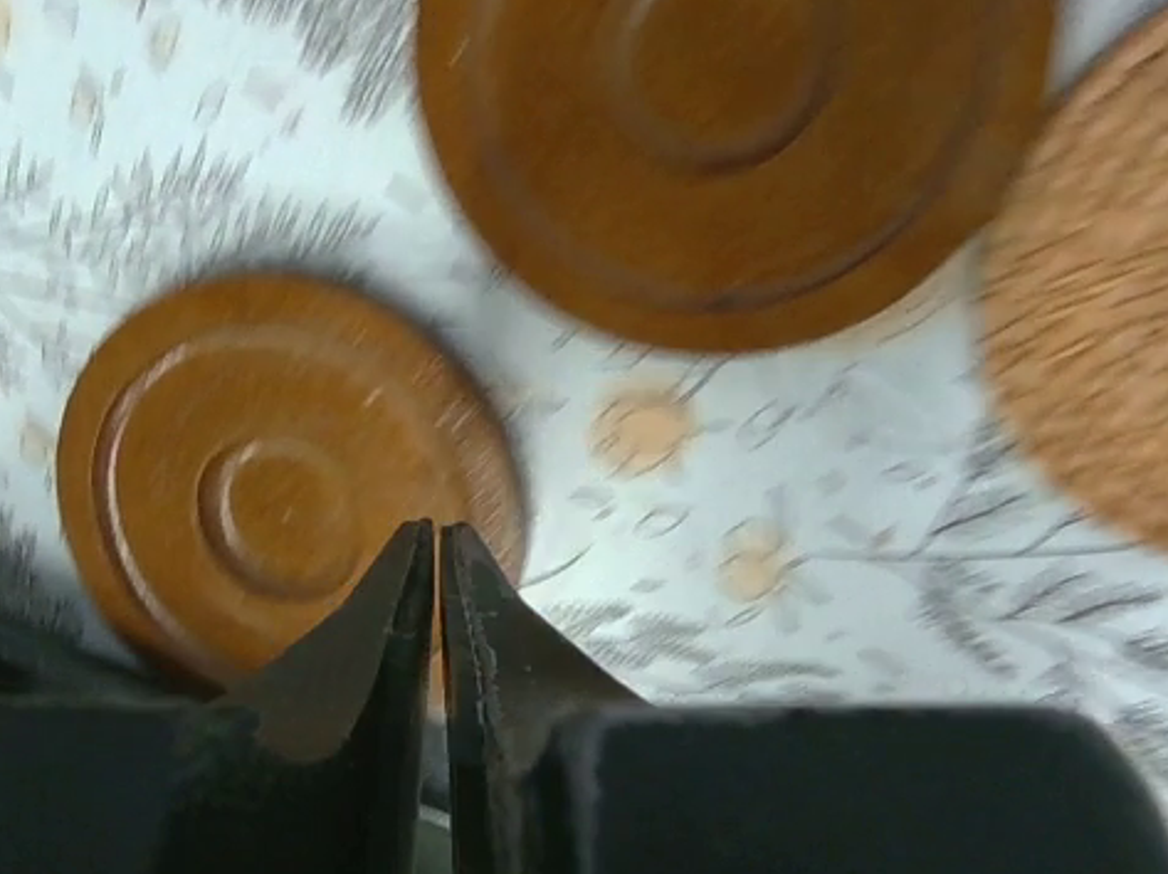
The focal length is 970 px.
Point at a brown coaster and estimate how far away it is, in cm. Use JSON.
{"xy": [732, 55], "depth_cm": 17.0}
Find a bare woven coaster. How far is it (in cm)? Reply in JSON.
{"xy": [1105, 260], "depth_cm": 16.7}
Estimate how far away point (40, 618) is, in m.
0.252
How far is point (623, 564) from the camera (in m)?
0.209
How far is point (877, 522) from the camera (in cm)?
19.3
